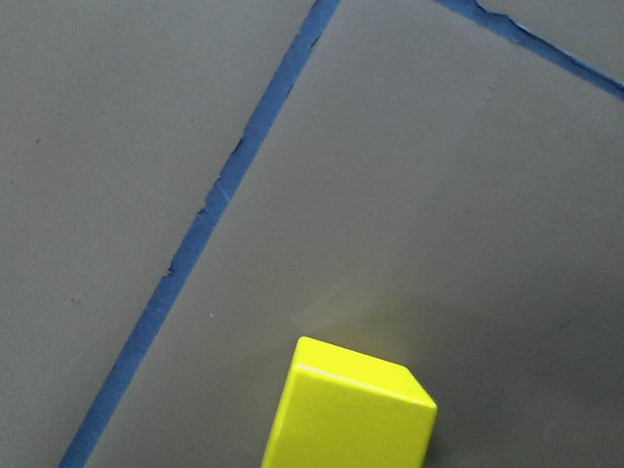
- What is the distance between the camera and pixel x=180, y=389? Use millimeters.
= 194
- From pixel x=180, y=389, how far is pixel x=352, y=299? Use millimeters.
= 83
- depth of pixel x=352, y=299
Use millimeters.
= 196
